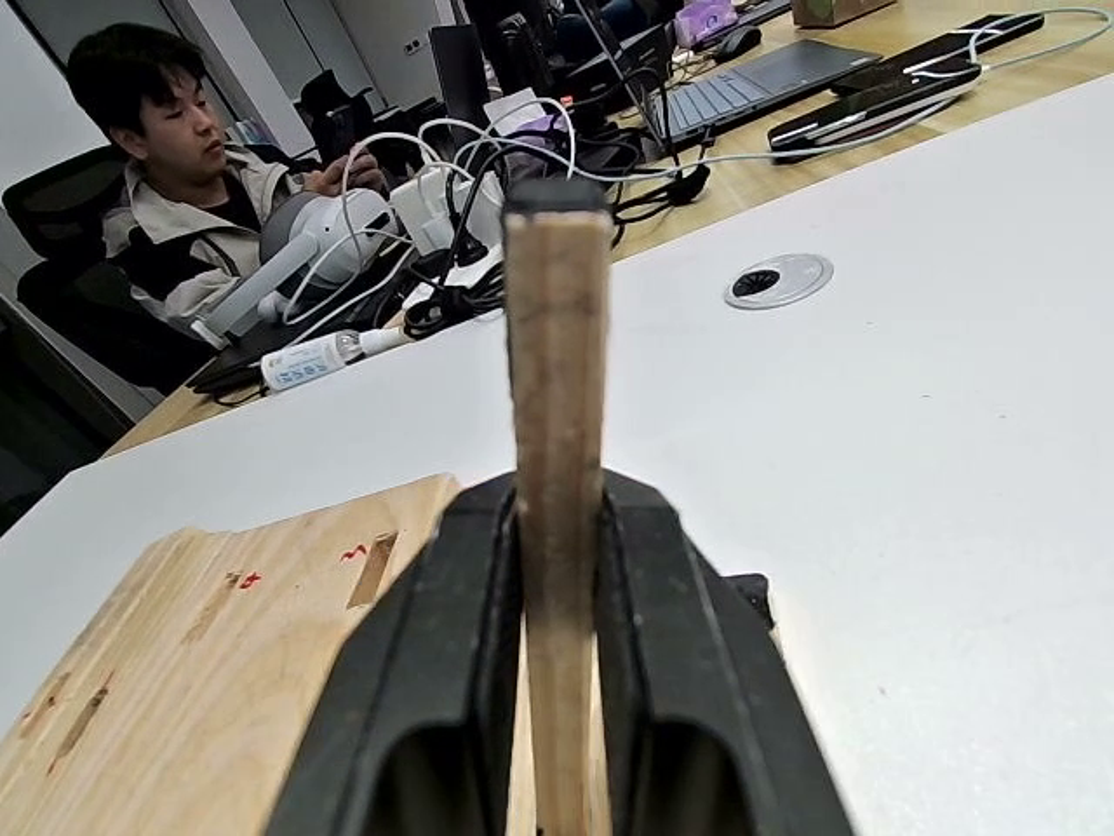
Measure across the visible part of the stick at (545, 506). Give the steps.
Real span ≈ 1.2 cm
Opposite edges: (516, 506), (599, 506)
Apparent span = 599 - 516 = 83 px
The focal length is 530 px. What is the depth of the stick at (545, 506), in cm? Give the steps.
Distance = focal length · real span / apparent span = 530 · 1.2 / 83 = 7.7 cm
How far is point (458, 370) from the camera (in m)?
0.393
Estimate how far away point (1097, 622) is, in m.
0.129
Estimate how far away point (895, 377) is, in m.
0.217
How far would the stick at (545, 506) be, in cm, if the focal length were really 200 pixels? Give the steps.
Distance = focal length · real span / apparent span = 200 · 1.2 / 83 = 2.9 cm
